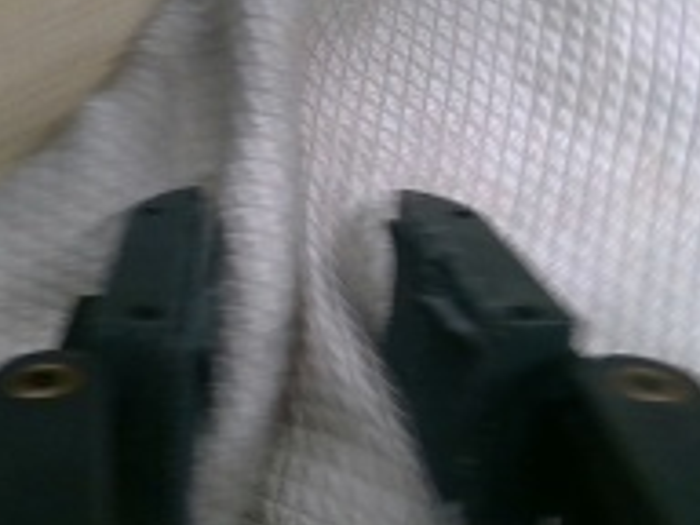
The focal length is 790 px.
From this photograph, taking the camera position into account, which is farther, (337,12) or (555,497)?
(337,12)

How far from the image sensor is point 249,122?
0.095 meters

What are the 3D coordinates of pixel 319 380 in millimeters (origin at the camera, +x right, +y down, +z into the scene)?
(-4, 14, 94)

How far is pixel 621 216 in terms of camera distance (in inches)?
4.16

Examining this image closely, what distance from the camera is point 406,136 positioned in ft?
0.341

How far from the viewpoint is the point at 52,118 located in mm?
112

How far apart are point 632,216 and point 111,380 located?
0.227ft

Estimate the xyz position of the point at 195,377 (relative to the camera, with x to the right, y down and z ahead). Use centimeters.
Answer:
(-1.5, 1.1, 7.6)

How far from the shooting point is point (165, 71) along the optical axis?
0.101 meters

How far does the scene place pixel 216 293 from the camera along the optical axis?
8.8 centimetres

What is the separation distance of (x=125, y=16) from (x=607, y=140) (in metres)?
0.072

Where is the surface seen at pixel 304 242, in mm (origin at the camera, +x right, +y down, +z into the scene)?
(-6, -3, 97)

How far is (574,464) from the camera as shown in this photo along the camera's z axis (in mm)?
73

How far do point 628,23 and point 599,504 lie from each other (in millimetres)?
67

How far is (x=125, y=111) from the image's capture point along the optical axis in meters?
0.099

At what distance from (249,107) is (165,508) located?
4.7 centimetres

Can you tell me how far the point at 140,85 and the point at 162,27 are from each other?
0.014 m

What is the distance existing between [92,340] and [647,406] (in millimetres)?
49

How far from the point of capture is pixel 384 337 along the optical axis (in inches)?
3.79

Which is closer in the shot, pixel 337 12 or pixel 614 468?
pixel 614 468
